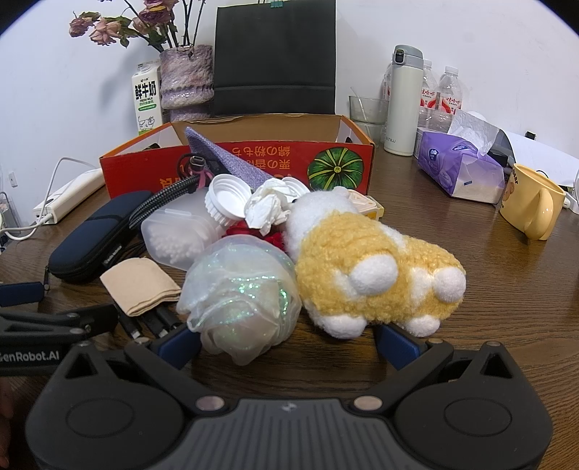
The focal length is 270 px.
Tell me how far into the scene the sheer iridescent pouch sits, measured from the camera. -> 0.108 m.
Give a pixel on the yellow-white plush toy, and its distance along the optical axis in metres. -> 373,260, 0.112 m
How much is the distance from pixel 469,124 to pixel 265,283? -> 0.437 m.
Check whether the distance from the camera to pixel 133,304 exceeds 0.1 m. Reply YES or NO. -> YES.
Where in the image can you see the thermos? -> 404,101
